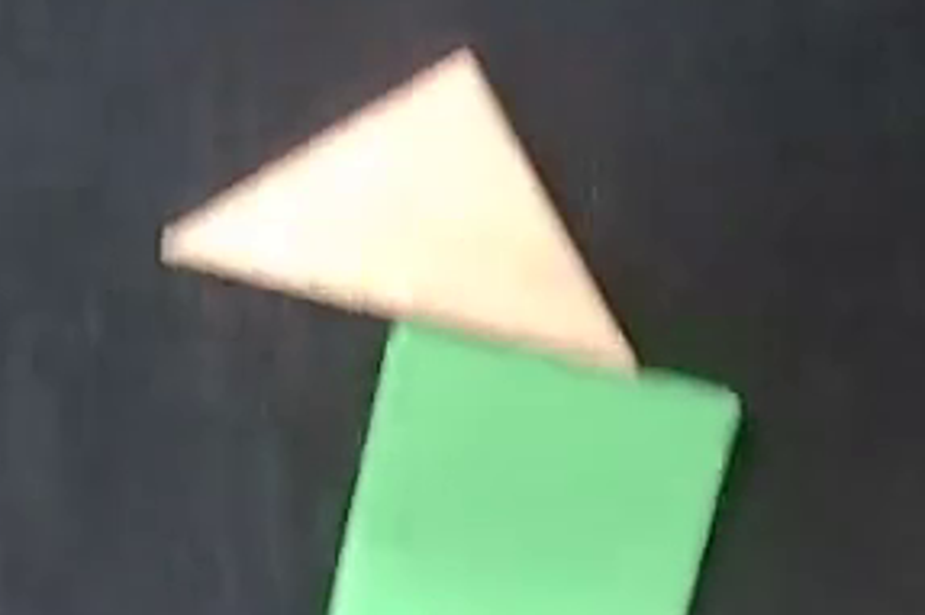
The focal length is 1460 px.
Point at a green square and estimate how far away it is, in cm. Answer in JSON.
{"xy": [530, 520], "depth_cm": 14.6}
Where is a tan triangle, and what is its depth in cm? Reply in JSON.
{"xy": [407, 214], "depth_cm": 14.3}
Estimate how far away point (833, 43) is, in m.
0.14
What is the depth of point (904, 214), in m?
0.14
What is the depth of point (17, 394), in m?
0.15
